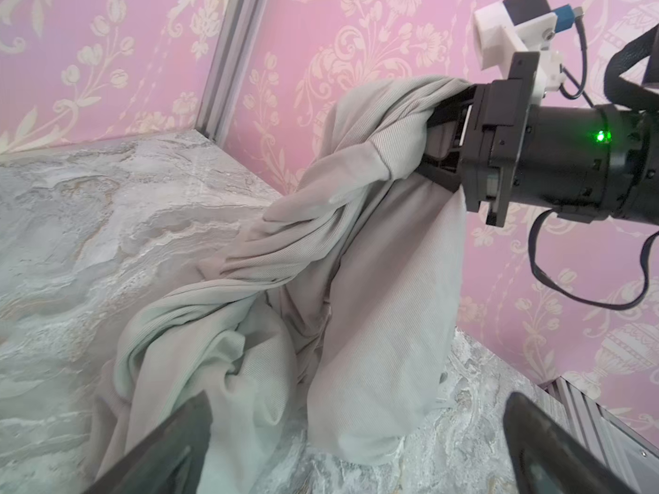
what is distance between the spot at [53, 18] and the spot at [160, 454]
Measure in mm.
approx 409 mm
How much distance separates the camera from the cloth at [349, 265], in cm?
Its depth is about 22.5 cm.
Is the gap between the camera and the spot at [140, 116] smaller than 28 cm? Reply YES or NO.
NO
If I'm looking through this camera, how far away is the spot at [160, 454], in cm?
Depth: 7.7 cm.
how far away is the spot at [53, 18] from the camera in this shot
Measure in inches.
Roughly 12.4 in.
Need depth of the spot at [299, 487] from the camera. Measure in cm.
24.5 cm.
